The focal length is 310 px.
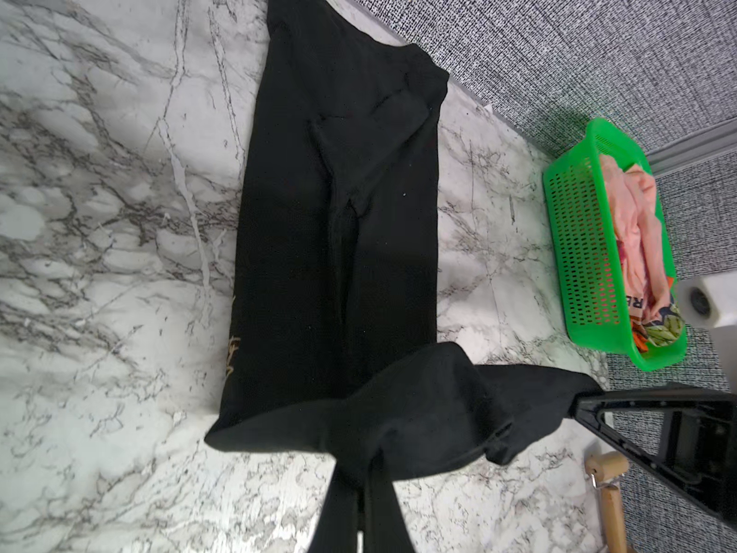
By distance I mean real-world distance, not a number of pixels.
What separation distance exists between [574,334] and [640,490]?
0.33 meters

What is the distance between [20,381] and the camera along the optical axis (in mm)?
175

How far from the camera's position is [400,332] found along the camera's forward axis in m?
0.33

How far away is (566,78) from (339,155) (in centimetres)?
42.6

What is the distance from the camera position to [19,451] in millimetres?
170

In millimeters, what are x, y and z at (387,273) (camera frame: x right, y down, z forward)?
(19, -2, 332)

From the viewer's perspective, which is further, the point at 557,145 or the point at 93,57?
the point at 557,145

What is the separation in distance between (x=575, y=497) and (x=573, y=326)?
23.7cm

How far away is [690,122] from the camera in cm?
57.2

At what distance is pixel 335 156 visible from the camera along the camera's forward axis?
12.19 inches

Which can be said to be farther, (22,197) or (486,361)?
(486,361)

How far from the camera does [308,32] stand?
32.1 cm

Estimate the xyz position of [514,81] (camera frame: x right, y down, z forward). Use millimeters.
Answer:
(232, -291, 509)

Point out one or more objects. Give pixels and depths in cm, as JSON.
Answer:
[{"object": "large black t-shirt", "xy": [335, 215], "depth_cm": 30.4}]

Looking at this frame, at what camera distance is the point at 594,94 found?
0.53m

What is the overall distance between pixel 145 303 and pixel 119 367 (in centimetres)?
4.2

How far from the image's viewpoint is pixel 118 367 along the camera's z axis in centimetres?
20.0

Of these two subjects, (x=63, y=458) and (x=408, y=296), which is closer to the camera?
(x=63, y=458)
